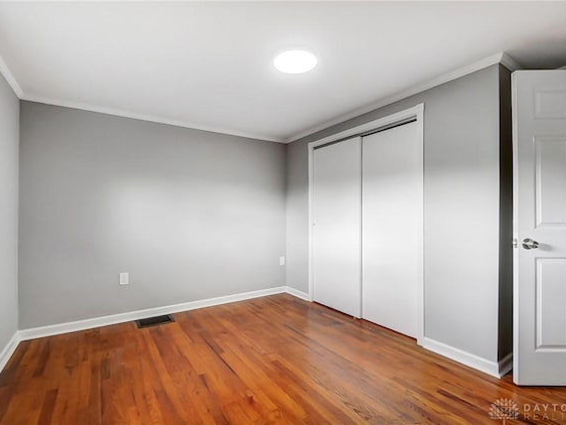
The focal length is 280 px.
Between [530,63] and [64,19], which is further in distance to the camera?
[530,63]

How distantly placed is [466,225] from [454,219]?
0.10 metres

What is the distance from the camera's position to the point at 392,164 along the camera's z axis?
2813 mm

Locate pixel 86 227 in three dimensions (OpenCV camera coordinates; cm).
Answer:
(-198, 15, 283)

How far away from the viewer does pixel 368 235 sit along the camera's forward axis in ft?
9.98

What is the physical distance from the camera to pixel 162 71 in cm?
218

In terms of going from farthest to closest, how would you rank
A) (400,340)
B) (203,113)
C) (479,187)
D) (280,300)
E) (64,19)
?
(280,300) > (203,113) > (400,340) > (479,187) > (64,19)

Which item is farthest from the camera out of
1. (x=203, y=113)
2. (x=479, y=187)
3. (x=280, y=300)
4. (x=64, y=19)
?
(x=280, y=300)

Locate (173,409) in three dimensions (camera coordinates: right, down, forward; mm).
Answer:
(-647, 1159, 1660)

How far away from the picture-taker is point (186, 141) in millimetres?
3422

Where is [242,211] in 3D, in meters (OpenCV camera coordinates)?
(-0.55, -0.01, 3.85)

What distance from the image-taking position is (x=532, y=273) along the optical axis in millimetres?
1916

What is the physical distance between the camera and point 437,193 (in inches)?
93.0

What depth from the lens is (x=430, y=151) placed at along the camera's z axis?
7.90 ft

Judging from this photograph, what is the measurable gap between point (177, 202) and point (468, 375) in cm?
316

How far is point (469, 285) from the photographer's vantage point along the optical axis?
2168 millimetres

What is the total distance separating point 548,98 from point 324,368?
2436mm

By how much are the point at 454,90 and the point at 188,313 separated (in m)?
3.41

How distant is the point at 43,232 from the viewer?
2622 mm

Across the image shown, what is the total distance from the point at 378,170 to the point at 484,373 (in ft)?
6.14

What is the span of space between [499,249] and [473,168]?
1.99 ft

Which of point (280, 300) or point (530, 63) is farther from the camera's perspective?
point (280, 300)

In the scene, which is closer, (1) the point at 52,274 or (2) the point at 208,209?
(1) the point at 52,274
